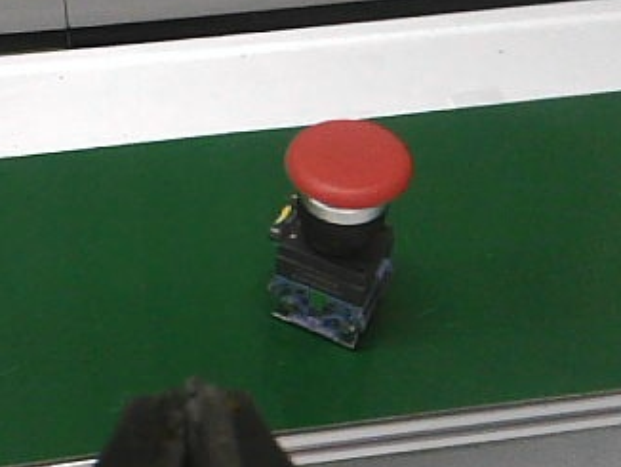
### What's the grasp width for the red button?
My estimate is 3.8 cm.

